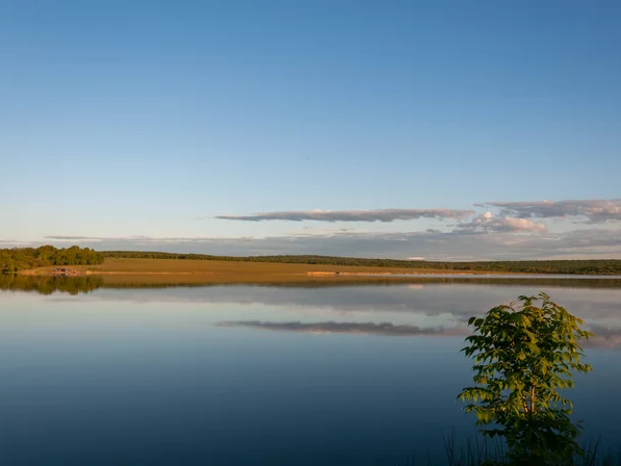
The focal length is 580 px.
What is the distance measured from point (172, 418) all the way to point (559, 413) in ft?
27.0

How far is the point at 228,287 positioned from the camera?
227 feet

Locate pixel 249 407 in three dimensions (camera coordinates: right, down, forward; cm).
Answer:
(-147, 417, 1398)

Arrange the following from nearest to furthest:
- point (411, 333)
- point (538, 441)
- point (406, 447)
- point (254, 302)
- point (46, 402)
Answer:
1. point (538, 441)
2. point (406, 447)
3. point (46, 402)
4. point (411, 333)
5. point (254, 302)

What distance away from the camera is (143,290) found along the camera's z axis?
60535 mm

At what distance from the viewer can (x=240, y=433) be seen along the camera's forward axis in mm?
12067

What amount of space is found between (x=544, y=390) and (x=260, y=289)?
56803 mm

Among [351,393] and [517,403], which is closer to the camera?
[517,403]

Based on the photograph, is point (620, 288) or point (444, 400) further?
point (620, 288)

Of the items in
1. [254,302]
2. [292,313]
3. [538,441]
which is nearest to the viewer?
[538,441]

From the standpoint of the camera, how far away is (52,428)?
1230 cm

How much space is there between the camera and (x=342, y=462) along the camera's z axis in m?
10.6

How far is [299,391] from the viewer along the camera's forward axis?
15.6 m

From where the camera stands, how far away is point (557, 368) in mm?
8503

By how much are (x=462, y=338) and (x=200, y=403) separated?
46.8 ft

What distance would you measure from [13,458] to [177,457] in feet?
9.61

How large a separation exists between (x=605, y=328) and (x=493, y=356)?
77.1ft

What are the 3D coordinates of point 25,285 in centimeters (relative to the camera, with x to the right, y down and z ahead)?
(-3487, 645, 7225)

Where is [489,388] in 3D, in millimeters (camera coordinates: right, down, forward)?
(2657, 2311, 8569)

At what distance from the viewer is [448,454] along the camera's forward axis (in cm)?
1095

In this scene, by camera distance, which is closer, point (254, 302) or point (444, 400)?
point (444, 400)

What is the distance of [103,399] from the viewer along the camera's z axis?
14.6 metres

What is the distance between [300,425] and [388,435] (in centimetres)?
191
